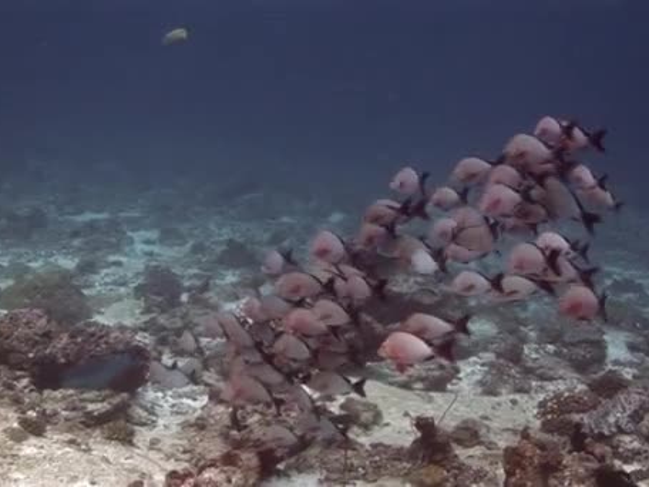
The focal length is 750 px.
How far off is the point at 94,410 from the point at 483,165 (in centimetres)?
530

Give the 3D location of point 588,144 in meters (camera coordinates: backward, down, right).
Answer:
(-7.72, -1.03, 2.74)

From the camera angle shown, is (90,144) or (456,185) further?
(90,144)

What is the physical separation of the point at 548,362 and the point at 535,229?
558 cm

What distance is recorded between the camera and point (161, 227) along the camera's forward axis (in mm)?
25976

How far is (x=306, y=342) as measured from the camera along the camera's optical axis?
289 inches

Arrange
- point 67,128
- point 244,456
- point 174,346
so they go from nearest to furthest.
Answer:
point 244,456 < point 174,346 < point 67,128

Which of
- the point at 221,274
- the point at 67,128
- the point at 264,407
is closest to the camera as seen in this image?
the point at 264,407

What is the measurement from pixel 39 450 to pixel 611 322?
41.2ft

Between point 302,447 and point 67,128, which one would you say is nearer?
point 302,447

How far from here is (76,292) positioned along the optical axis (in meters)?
15.3

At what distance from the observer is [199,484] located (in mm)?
6756

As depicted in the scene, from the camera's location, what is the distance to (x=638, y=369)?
42.7ft

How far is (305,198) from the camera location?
36.7 m

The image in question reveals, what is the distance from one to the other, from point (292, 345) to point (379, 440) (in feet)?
8.27

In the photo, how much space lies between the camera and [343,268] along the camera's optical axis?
7.93 meters

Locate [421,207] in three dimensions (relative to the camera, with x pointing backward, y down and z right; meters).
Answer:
(-8.14, -0.39, 1.06)

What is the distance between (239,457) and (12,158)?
41.2 metres

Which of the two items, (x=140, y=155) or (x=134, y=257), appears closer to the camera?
(x=134, y=257)

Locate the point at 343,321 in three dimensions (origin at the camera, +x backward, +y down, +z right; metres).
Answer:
(-7.41, 0.76, 0.19)

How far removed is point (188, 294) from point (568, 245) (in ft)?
33.7

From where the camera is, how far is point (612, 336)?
1520cm

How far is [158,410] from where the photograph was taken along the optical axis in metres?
9.72
